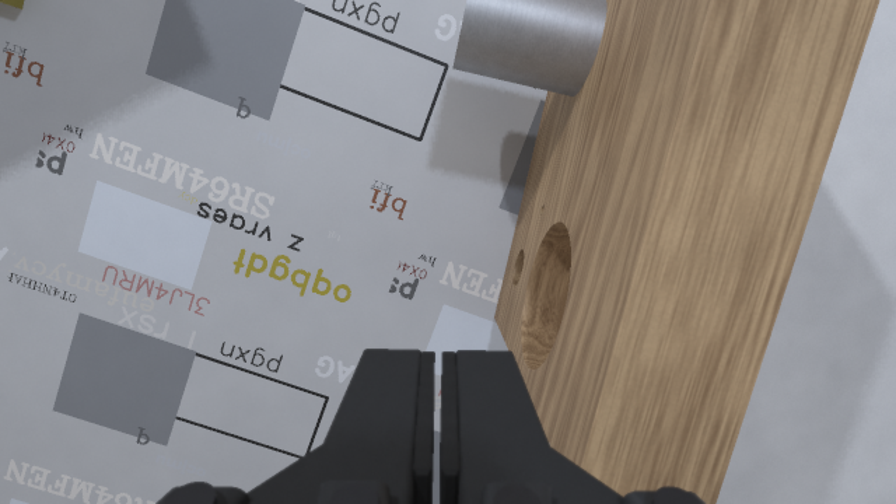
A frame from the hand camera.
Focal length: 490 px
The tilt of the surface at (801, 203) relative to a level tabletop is 0 degrees.
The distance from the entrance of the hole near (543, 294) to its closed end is 15 mm.
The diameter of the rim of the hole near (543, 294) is 51 mm.
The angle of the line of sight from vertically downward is 9 degrees.
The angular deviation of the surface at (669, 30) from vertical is 0 degrees.
